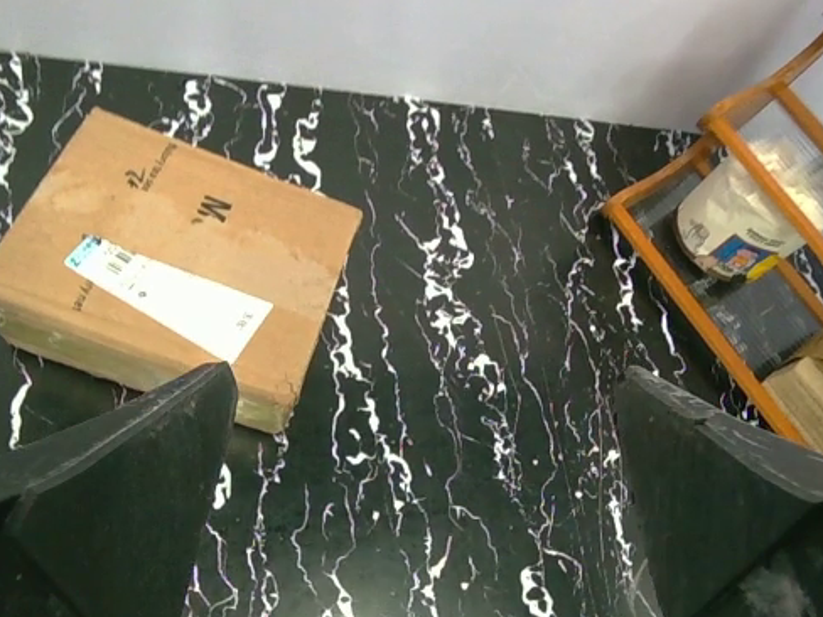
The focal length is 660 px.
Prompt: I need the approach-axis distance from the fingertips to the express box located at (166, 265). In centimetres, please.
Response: 22.7 cm from the fingertips.

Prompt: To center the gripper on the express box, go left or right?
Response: I'd say left.

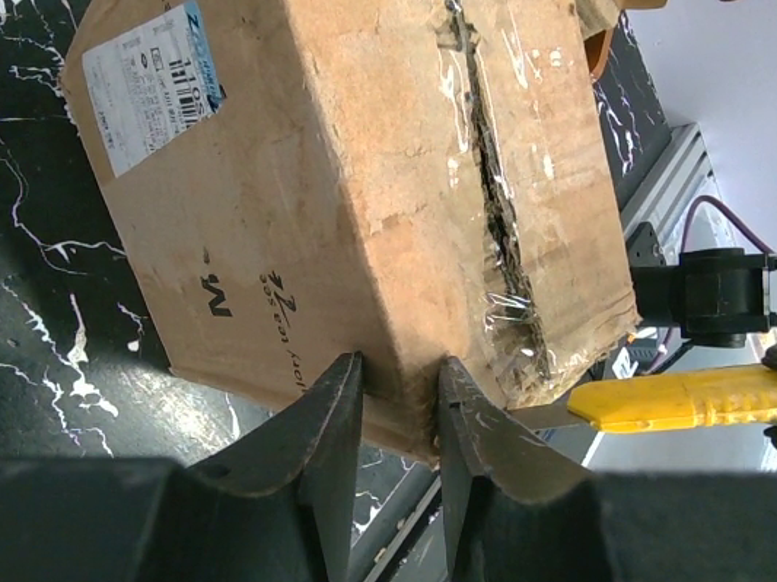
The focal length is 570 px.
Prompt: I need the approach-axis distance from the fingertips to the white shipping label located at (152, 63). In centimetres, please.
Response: 8.1 cm from the fingertips.

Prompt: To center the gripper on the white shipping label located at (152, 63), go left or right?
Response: I'd say left.

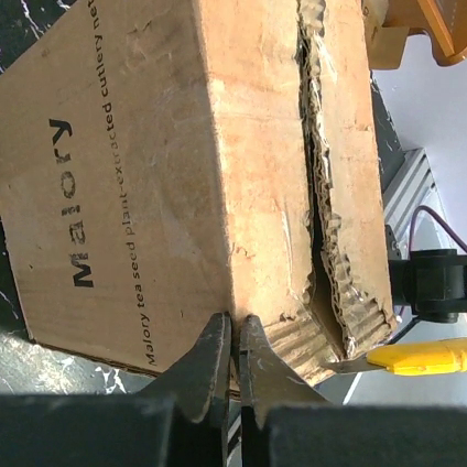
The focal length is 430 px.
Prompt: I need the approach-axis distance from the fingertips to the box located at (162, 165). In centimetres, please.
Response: 3.9 cm from the fingertips.

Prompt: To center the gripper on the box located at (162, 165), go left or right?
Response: I'd say left.

